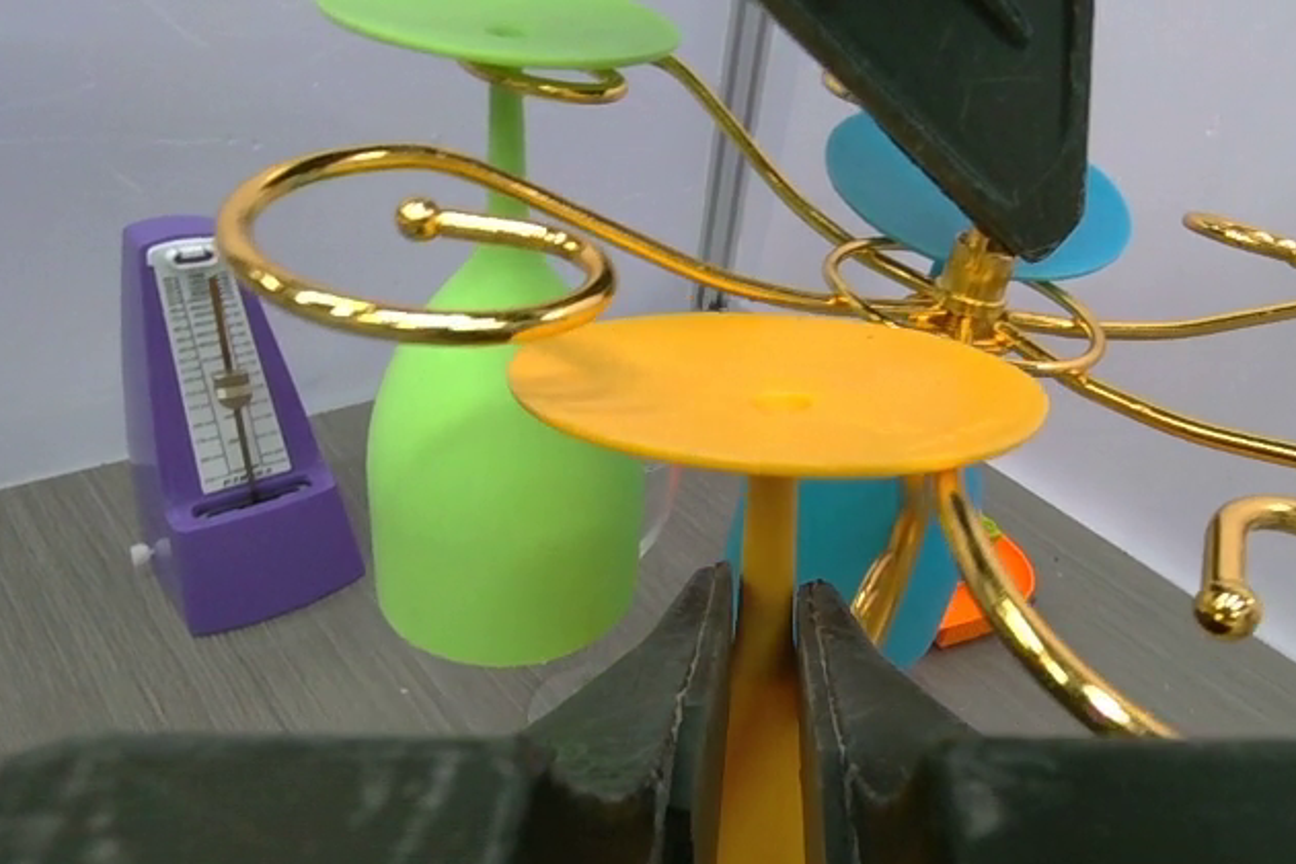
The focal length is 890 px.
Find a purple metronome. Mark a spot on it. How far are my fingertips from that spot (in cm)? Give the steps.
Where the fingertips would meet: pixel (762, 596), depth: about 14.9 cm
Purple metronome: pixel (247, 532), depth: about 45.6 cm
Ahead = object depth - fingertip depth = 45.6 - 14.9 = 30.7 cm
Right of the fingertips: about -27.3 cm
Down from the fingertips: about 0.2 cm
Distance = sqrt(ahead^2 + right^2 + down^2) = sqrt(30.7^2 + (-27.3)^2 + 0.2^2) = 41.1 cm
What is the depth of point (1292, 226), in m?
0.559
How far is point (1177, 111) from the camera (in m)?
0.587
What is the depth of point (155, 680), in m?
0.441
